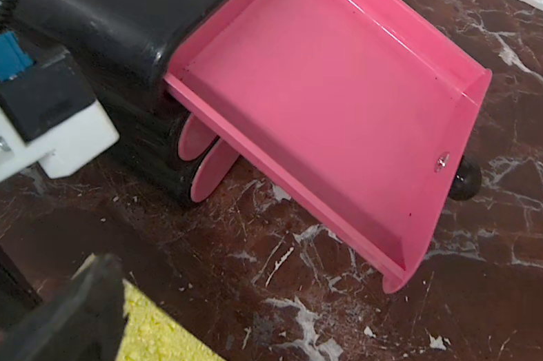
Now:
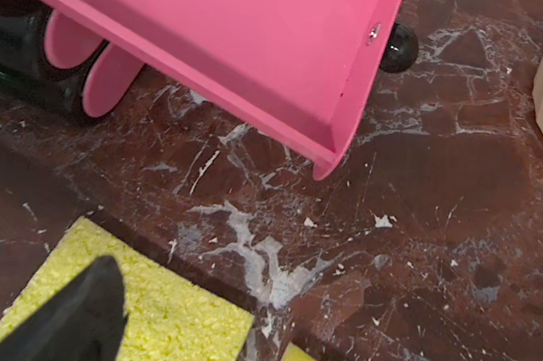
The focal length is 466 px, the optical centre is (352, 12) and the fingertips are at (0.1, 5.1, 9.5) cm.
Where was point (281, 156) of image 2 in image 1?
[346, 261]
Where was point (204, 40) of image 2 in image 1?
[303, 154]
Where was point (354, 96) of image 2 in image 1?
[422, 218]
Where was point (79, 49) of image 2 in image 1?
[198, 145]
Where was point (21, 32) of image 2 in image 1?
[165, 130]
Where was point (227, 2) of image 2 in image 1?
[323, 122]
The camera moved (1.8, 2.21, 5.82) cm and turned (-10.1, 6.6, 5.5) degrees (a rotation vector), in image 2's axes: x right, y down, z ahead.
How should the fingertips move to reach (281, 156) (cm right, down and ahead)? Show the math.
Same point in image 1: (346, 261)
Lens distortion: small
With the camera's turn undone = (346, 261) rotated by (10.1, -6.6, -5.5) degrees = (313, 167)
Disparity in x = 313 − 281 = 32 px
Pixels from centre = 313 − 352 = -39 px
Depth = (focal length × move right − pixels from centre × move ahead) ÷ disparity = (466 × 1.8 − (-39) × 5.82) ÷ 32 = (838.8 − (-226.98)) ÷ 32 = 1065.78 ÷ 32 = 33.3 cm
Right of the camera ≈ -5.1 cm
Down from the camera ≈ 9.6 cm
From the fingertips = (right, down, depth) − fingertips = (-5.1, 9.6, 33.3) − (0.1, 5.1, 9.5) = (-5.2, 4.5, 23.8) cm
Is that point where the fingertips would close? no
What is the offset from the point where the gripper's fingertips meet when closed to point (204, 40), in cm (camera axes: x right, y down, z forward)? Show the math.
Same point in image 1: (303, 154)
Lens distortion: small
With the camera's turn undone = (303, 154) rotated by (10.1, -6.6, -5.5) degrees = (260, 76)
Disparity in x = 260 − 204 = 56 px
Pixels from centre = 260 − 352 = -92 px
Depth = (focal length × move right − pixels from centre × move ahead) ÷ disparity = (466 × 1.8 − (-92) × 5.82) ÷ 56 = (838.8 − (-535.44)) ÷ 56 = 1374.24 ÷ 56 = 24.5 cm
Right of the camera = (x − centre x) × depth ÷ focal length = (204 − 352) × 24.5 ÷ 466 = -7.8 cm
Down from the camera = (y − centre y) × depth ÷ focal length = (40 − 12) × 24.5 ÷ 466 = 1.5 cm
From the fingertips = (right, down, depth) − fingertips = (-7.8, 1.5, 24.5) − (0.1, 5.1, 9.5) = (-7.9, -3.6, 15.0) cm
Is that point where the fingertips would close? no
